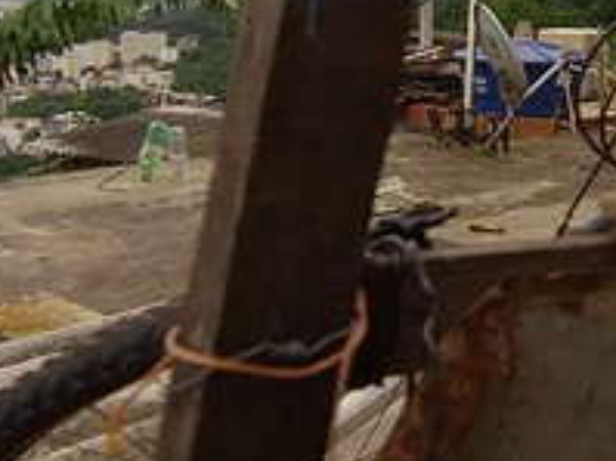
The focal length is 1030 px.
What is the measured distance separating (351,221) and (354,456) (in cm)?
129

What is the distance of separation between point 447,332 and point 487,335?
0.15 ft

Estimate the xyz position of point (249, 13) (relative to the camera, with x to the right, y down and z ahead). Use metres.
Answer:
(-0.05, -0.21, 1.03)

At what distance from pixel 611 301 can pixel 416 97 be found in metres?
7.72

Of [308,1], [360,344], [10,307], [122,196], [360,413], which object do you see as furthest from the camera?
[122,196]

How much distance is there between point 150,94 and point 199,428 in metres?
19.0

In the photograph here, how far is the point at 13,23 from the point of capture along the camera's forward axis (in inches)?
331

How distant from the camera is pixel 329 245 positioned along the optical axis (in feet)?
3.48

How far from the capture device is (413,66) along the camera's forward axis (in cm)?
889

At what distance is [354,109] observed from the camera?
1023 mm

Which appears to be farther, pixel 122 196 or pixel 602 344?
pixel 122 196

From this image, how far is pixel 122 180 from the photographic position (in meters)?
7.71

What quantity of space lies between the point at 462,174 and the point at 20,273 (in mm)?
2893

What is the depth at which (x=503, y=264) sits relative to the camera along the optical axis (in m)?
1.24

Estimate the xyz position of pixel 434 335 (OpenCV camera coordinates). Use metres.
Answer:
(0.14, 0.12, 1.18)

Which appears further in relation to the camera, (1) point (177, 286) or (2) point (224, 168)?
(1) point (177, 286)

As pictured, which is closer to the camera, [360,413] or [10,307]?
[360,413]

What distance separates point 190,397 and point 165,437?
67 millimetres

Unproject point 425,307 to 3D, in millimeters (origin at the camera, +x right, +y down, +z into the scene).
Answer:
(134, 87, 1185)

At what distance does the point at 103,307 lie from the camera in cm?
503

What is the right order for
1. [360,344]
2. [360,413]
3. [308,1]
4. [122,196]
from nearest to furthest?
[308,1]
[360,344]
[360,413]
[122,196]

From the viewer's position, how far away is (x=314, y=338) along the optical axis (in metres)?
1.09

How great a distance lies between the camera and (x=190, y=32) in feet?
87.9
